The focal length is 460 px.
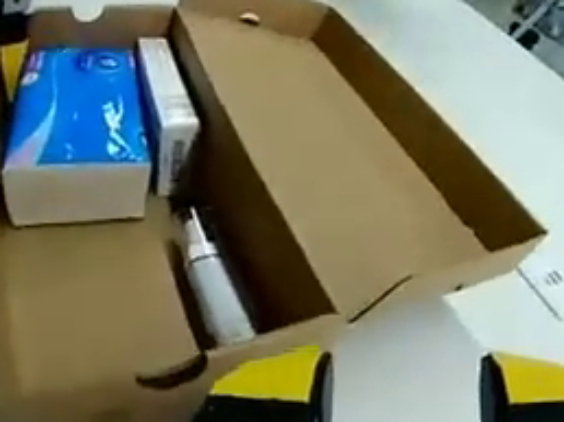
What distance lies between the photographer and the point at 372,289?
0.212m

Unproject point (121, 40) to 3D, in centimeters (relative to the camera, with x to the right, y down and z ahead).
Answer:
(-13.8, -13.2, 34.5)

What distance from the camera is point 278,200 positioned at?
0.231m

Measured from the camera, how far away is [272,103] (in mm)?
302

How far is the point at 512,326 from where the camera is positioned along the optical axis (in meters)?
0.325

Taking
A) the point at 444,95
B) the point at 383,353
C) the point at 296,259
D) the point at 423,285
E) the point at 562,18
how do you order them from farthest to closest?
the point at 562,18
the point at 444,95
the point at 383,353
the point at 296,259
the point at 423,285

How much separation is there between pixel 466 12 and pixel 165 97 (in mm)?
937

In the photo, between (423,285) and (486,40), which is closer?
(423,285)

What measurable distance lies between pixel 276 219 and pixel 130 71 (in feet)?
0.621

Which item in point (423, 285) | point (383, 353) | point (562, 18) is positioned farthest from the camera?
point (562, 18)

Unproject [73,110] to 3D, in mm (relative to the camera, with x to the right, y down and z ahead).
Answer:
(-142, -60, 280)

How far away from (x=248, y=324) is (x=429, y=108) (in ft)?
0.691

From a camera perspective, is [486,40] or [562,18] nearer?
[486,40]

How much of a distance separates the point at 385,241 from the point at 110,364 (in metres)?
0.170

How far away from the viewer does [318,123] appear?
0.312 metres

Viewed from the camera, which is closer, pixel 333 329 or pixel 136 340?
pixel 333 329

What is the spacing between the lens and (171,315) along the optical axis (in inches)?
10.56

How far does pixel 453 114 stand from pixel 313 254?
0.422m

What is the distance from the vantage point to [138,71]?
34.1cm

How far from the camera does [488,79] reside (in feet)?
2.238

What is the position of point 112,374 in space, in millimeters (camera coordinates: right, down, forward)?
(-96, 91, 232)

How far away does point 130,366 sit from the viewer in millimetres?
239

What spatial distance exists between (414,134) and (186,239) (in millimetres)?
188
